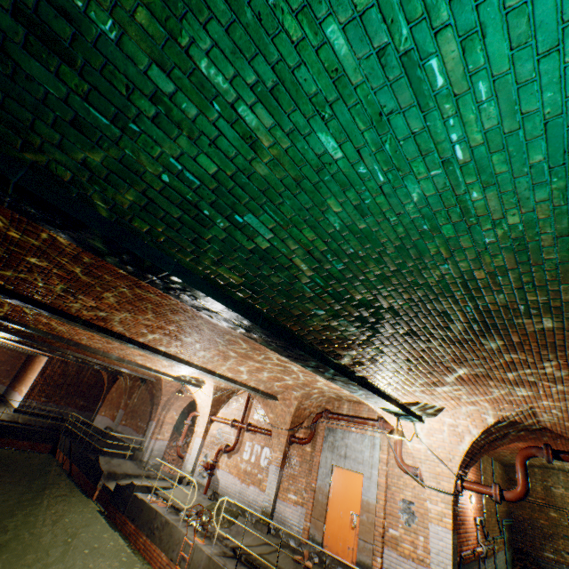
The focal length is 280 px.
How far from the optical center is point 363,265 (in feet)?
8.71

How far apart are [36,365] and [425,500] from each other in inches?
1085

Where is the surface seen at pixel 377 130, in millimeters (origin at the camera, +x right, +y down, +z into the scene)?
(518, -859, 1585)

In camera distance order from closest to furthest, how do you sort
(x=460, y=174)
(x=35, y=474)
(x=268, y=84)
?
(x=268, y=84) → (x=460, y=174) → (x=35, y=474)

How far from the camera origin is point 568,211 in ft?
5.64

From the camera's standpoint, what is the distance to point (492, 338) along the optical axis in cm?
338

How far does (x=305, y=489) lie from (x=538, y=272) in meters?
9.85

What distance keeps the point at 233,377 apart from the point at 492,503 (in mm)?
11053

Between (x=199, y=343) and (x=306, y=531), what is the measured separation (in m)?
6.66

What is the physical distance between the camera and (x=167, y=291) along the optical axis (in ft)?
10.5

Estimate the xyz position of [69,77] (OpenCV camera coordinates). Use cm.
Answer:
(-120, -116, 159)

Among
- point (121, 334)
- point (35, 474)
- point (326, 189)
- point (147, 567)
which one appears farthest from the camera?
point (35, 474)

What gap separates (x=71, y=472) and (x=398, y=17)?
21935 mm

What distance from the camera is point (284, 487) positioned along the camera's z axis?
9766 mm

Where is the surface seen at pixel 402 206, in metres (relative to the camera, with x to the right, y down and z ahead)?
(0.83, -0.55, 2.00)

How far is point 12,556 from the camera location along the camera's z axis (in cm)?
1366

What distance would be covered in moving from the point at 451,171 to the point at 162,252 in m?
2.42

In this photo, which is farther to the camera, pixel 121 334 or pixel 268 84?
pixel 121 334

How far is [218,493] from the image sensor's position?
11266mm

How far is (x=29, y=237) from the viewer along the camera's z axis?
4008 mm

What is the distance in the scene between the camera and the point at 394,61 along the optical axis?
130 centimetres

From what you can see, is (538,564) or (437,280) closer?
(437,280)

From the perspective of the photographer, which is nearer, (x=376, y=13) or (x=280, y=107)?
(x=376, y=13)
